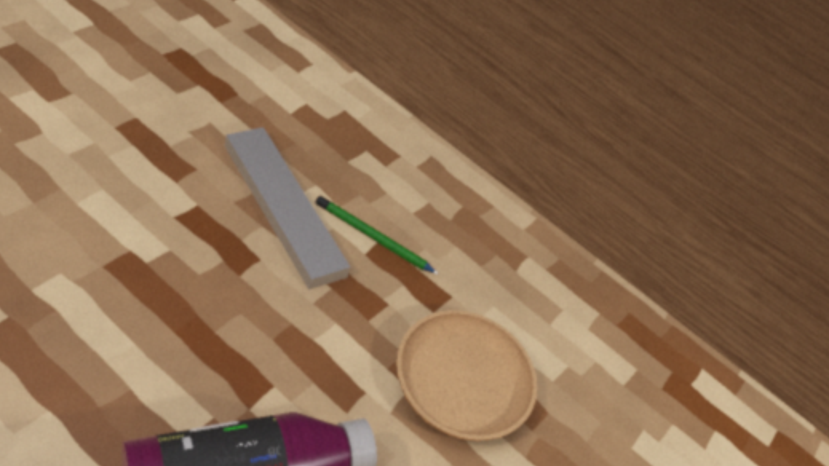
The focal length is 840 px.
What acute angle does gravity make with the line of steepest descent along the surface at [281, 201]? 90 degrees.
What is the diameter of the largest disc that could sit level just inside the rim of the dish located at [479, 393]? 0.085 metres.
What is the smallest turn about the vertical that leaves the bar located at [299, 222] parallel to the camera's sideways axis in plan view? 59 degrees.
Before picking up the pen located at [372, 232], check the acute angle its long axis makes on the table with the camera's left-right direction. 30 degrees.
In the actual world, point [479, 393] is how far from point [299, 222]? 0.163 metres.
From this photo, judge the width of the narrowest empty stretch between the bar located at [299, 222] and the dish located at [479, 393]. 0.058 metres.
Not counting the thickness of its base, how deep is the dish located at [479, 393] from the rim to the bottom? 0.011 metres.
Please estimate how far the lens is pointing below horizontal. 47 degrees.
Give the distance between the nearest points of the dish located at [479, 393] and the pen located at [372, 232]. 0.039 metres.
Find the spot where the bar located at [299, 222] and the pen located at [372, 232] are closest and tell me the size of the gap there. 0.008 metres.
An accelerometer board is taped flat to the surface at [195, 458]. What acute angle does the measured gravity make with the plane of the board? 89 degrees.
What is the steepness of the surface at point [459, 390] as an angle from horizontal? 0 degrees.
